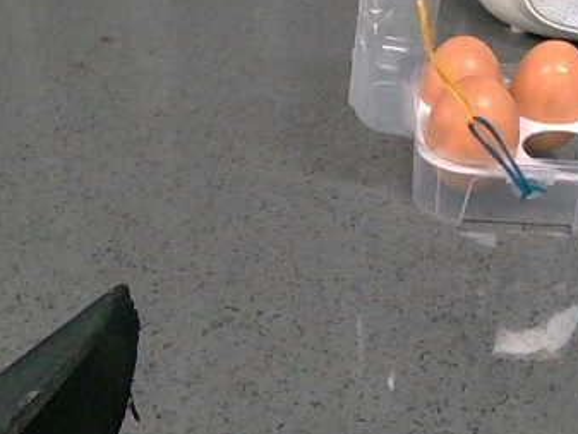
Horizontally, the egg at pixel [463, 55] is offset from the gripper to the right.
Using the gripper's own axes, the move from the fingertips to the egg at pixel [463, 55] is 4.5 cm to the right, 5.0 cm down and 24.1 cm forward.
